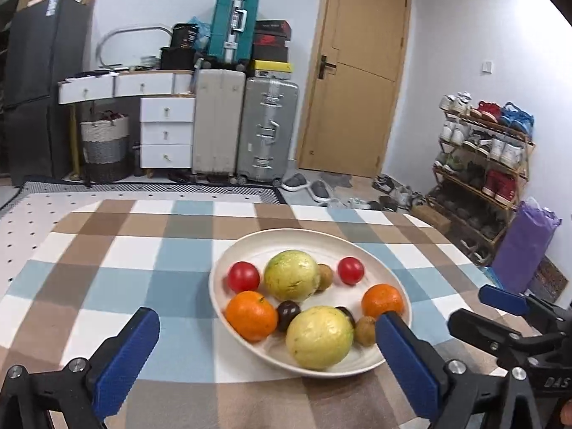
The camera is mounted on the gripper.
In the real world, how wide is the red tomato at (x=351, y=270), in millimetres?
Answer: 35
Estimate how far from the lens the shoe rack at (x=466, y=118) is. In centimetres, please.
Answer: 151.0
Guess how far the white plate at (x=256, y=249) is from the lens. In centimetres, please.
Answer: 33.3
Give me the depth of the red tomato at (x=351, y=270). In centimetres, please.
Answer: 30.5
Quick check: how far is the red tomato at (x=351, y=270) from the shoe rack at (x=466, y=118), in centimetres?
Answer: 222.4
